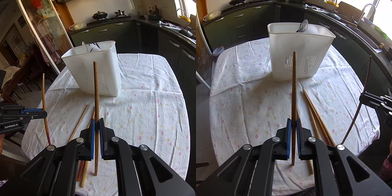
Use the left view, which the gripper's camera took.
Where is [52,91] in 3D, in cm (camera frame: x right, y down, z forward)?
(-22.6, -3.5, 42.0)

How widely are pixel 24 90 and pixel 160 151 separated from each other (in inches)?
129.22

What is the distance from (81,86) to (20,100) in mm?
2798

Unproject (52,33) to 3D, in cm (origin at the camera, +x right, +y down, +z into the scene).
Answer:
(-68.0, -97.2, 102.9)

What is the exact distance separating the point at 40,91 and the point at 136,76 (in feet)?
7.02

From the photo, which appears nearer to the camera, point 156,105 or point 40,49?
point 156,105

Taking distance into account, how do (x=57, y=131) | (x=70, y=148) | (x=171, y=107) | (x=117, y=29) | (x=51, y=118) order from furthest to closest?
(x=117, y=29), (x=51, y=118), (x=57, y=131), (x=171, y=107), (x=70, y=148)

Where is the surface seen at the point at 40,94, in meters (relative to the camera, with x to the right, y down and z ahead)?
(-1.259, -0.084, 1.786)

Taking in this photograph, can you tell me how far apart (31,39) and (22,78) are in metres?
1.25

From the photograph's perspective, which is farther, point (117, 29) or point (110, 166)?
point (117, 29)

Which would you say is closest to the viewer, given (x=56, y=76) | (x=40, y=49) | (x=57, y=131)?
(x=57, y=131)

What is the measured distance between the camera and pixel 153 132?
0.614ft

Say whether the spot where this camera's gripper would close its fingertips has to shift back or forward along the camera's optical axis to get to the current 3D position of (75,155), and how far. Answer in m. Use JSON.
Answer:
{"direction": "back", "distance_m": 0.067}

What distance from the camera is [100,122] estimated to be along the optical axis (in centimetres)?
11.3

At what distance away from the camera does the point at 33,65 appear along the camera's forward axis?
5.327ft

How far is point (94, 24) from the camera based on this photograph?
4.523 ft

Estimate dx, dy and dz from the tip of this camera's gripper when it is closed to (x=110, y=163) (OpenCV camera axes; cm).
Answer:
(3.3, 11.2, 4.4)

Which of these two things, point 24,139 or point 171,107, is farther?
point 24,139

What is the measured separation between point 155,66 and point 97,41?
161.5 cm

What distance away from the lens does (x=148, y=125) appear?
203 millimetres

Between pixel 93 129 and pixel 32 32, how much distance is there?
4.068 ft

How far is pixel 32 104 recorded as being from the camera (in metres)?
1.68

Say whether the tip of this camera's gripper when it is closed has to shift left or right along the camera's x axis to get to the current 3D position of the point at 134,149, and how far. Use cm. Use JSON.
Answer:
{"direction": "right", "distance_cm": 3.6}

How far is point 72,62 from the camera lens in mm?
223

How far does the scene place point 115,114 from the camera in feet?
0.82

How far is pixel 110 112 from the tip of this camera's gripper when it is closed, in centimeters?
13.6

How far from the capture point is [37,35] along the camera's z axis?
0.73 metres
